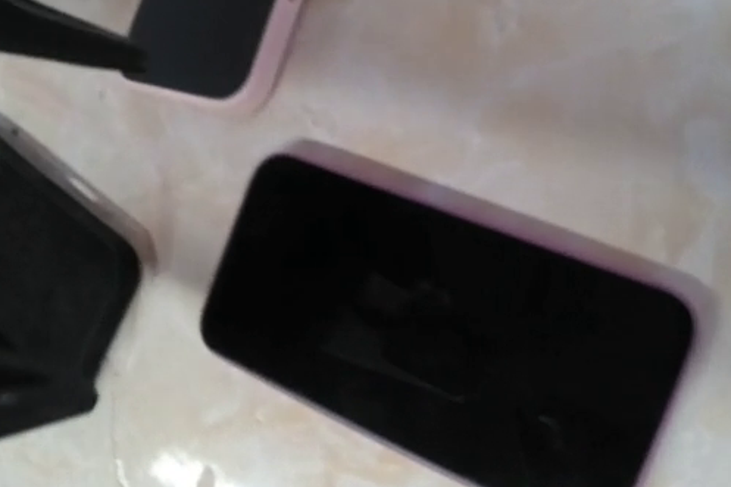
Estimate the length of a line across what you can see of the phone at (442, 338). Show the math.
Actual size ≈ 7.5 cm
Opposite edges: (402, 449), (492, 206)
Size in the image = √((492 - 402)² + (449 - 206)²) = 259 px
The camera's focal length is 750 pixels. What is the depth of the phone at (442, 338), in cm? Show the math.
Depth = focal length · actual size / size in the image = 750 · 7.5 / 259 = 21.7 cm
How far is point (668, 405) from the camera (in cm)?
18.2
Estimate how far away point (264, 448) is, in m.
0.23
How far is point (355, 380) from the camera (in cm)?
21.8
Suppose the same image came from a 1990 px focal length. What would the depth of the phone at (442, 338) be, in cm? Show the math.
Depth = focal length · actual size / size in the image = 1990 · 7.5 / 259 = 57.6 cm
